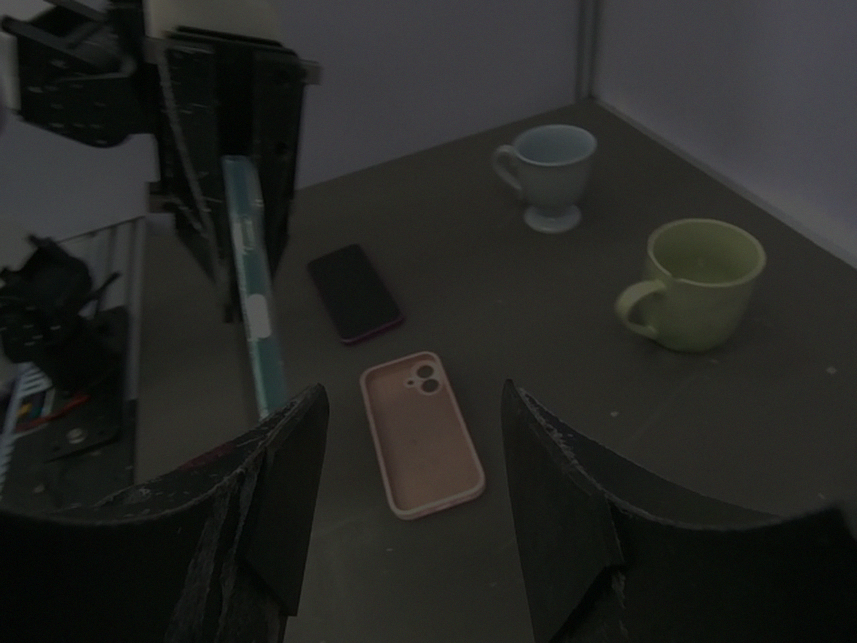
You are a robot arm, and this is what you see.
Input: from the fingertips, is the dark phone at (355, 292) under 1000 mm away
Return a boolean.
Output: true
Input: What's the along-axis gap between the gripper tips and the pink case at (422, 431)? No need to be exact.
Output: 138 mm
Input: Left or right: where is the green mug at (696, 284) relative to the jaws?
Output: right
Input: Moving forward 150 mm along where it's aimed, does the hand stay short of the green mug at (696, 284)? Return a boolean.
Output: true
